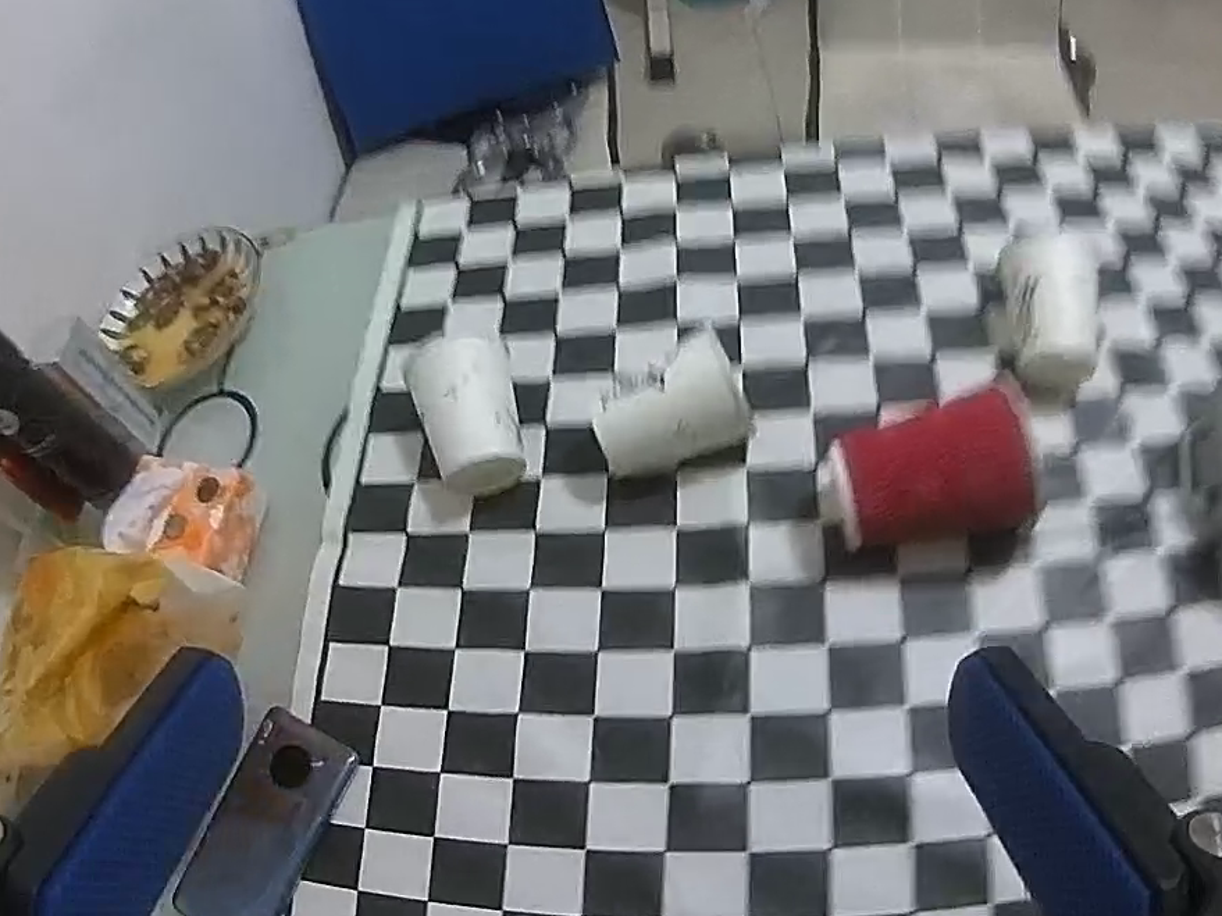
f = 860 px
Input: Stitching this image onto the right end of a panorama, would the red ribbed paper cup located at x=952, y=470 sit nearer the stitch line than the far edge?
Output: no
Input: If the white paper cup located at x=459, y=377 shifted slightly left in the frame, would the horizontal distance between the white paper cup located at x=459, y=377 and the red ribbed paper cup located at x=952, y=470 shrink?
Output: no
